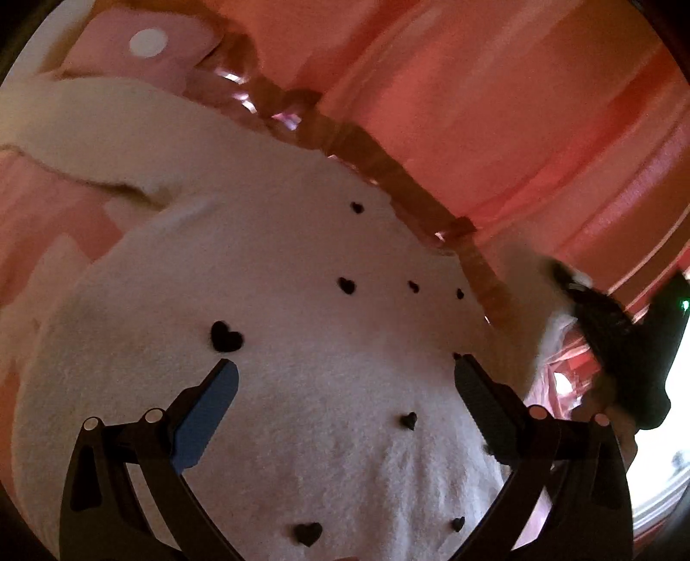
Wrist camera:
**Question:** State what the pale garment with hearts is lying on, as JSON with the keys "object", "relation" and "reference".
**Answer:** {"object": "pale garment with hearts", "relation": "on", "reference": "reddish-orange fabric"}

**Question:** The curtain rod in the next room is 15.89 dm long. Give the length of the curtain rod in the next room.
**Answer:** 15.89 dm

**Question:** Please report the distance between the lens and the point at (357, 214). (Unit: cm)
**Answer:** 33.2

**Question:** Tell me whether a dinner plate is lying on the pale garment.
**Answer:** No, there isn't one.

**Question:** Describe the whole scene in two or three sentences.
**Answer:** A pale, fleecy garment with small dark hearts is spread out over reddish-orange fabric, with more reddish fabric draped behind it. The black jaws of a gripper reach in from the bottom of the view. On the right, a blurry hand and another dark device are near the garment, with bright light behind them.

